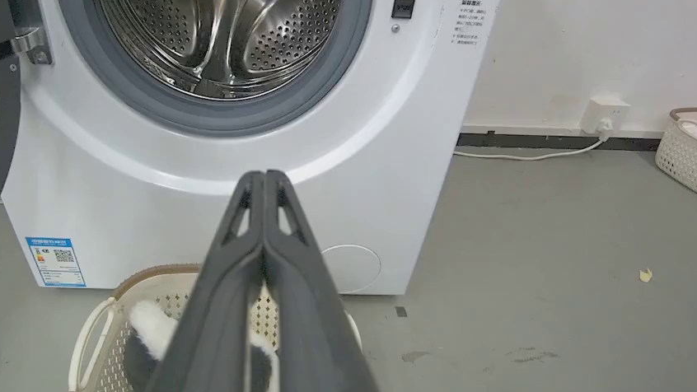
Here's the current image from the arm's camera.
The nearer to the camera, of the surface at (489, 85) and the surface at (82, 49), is the surface at (82, 49).
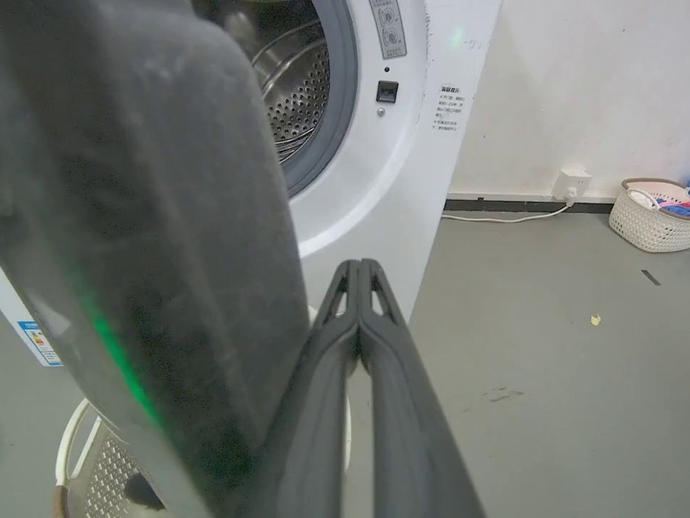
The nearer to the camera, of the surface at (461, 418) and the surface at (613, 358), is the surface at (461, 418).
